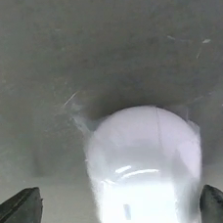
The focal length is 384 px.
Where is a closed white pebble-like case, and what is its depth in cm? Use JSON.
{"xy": [143, 175], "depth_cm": 12.2}
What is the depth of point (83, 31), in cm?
11.6
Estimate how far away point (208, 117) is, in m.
0.141
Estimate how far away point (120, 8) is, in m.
0.112
